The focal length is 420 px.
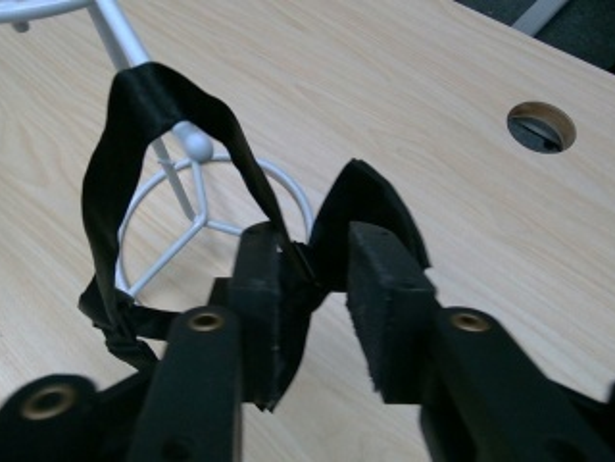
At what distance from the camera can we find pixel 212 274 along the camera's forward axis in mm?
270

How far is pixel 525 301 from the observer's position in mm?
268

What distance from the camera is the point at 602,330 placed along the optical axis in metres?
0.262

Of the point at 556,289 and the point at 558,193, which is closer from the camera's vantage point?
the point at 556,289

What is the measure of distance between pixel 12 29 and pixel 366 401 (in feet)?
1.435

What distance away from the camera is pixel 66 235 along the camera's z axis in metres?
0.280

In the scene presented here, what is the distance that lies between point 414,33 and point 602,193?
0.196 meters

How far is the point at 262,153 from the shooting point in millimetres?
312

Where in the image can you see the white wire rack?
[189, 164]

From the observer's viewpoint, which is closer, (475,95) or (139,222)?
(139,222)

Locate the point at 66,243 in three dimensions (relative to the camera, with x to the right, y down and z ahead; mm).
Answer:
(-167, 9, 277)

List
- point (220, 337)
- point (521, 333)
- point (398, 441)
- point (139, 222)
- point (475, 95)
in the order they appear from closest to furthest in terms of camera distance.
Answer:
1. point (220, 337)
2. point (398, 441)
3. point (521, 333)
4. point (139, 222)
5. point (475, 95)

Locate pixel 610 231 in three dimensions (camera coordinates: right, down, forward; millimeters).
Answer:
(200, 1, 291)

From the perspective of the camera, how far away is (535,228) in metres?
0.290

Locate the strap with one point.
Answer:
(123, 174)

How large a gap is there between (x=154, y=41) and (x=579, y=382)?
0.404 metres

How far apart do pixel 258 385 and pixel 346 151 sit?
257 mm

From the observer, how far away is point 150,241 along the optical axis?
0.279 metres

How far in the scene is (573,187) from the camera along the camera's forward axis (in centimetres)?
30.5
